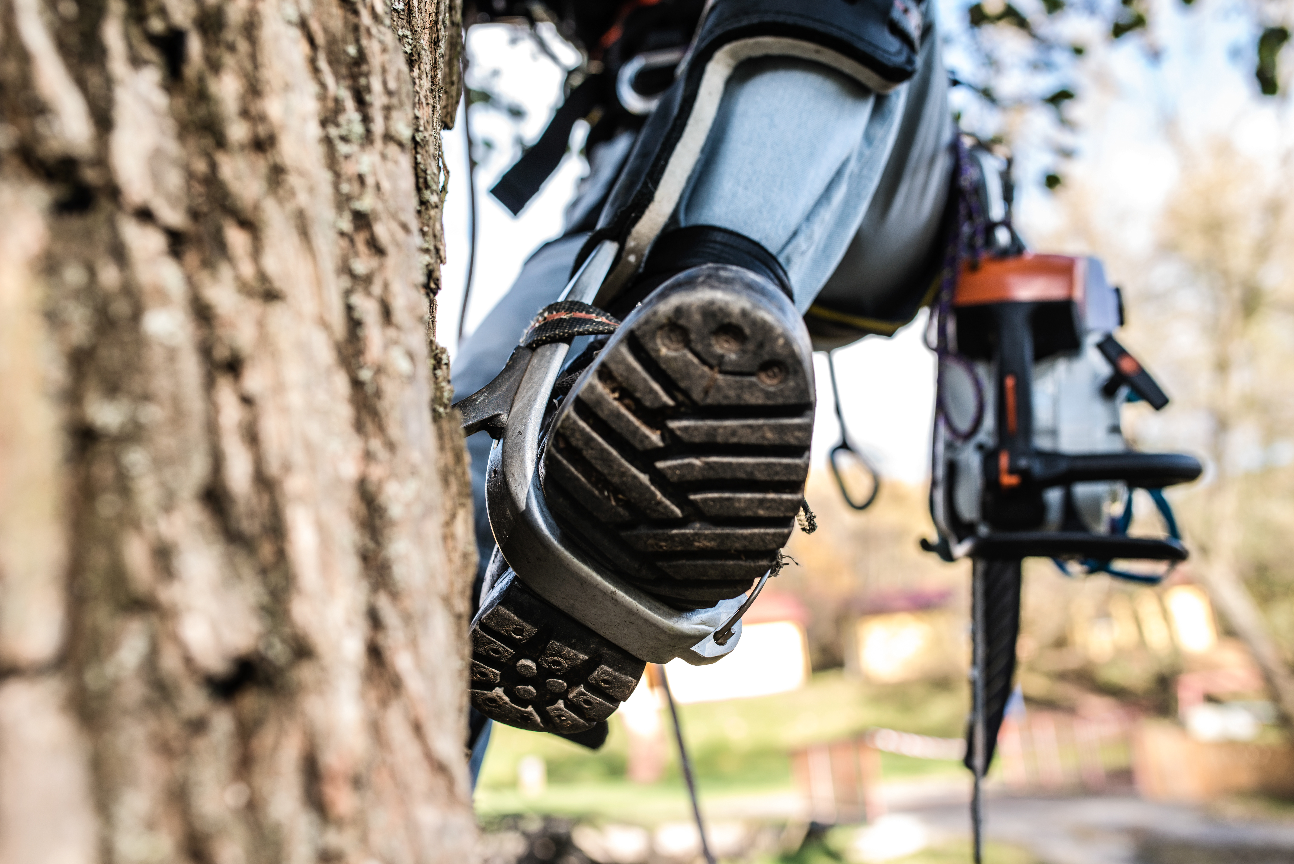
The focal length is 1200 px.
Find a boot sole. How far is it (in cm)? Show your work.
Pixel: (690, 439)
Edges: (643, 590), (742, 271)
Size in pixels = sqrt((742 - 643)^2 + (590 - 271)^2) = 334 px
Physical size: about 14.0 cm
Distance = focal length * physical size / size in pixels = 1200 * 14.0 / 334 = 50.3 cm
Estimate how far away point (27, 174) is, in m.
0.36
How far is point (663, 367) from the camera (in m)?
0.49
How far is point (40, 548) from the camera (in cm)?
35.7
